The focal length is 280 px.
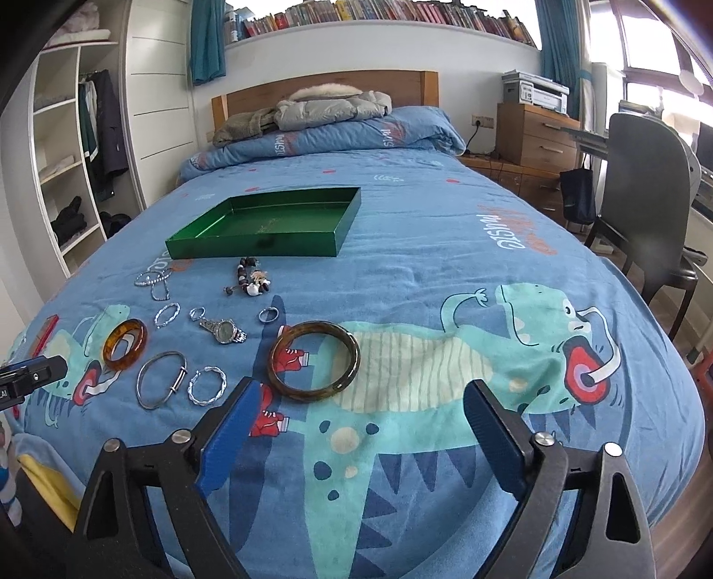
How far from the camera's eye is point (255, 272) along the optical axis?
0.29 meters

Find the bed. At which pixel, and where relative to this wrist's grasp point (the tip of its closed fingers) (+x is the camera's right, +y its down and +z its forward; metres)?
(445, 232), offset (0.122, -0.144, 0.259)

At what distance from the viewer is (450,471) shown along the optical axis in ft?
0.47

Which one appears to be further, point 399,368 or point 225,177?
point 225,177

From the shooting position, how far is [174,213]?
62.6 cm

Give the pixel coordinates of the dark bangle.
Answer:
(314, 361)

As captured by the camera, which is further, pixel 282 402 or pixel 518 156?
pixel 518 156

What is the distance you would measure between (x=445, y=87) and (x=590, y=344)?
1.92 metres

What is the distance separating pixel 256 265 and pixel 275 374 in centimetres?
17.4

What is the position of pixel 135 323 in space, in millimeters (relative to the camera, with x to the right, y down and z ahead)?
(-282, 24, 253)

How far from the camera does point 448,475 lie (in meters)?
0.14

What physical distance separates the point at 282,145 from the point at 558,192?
1729 mm

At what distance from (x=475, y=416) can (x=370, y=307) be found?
176 mm

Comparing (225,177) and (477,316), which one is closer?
(477,316)

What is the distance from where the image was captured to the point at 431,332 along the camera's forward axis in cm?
23.1

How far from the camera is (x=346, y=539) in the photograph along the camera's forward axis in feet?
0.39

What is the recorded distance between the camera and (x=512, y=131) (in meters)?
1.32

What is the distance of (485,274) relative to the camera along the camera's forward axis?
0.964 feet

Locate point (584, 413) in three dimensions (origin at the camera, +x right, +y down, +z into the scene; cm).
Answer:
(17.4, 8.6, 15.0)
